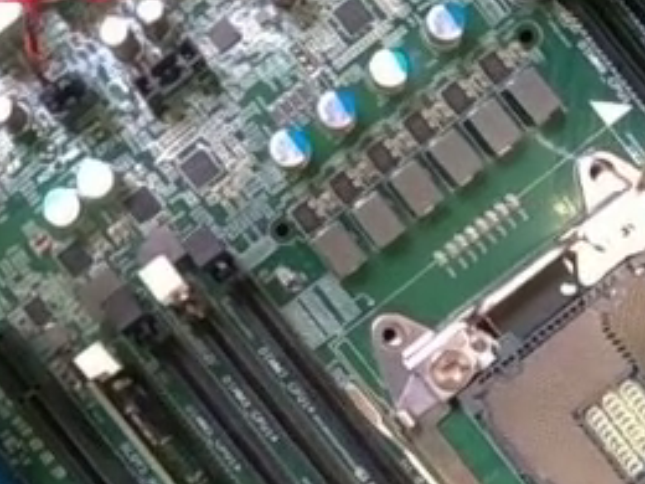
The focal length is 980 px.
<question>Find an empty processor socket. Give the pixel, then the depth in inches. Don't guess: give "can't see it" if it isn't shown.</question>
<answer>column 628, row 443, 8.5 in</answer>
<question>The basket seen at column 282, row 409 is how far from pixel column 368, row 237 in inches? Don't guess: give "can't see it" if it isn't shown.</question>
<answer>can't see it</answer>
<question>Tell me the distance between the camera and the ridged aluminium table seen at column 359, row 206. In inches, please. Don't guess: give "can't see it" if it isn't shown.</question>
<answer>can't see it</answer>
